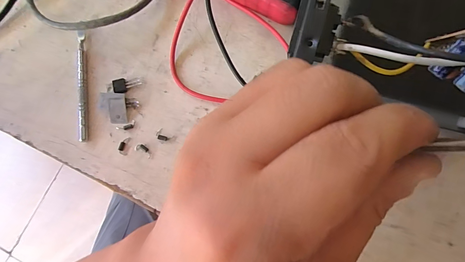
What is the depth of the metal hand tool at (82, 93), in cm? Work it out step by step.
Edges: (82, 30), (83, 142)
Physical span parallel to the image plane ≈ 8.1 cm
Apparent span = √((83 - 82)² + (142 - 30)²) = 112 px
Focal length ≈ 290 px
Depth = focal length · physical span / apparent span = 290 · 8.1 / 112 = 21.0 cm
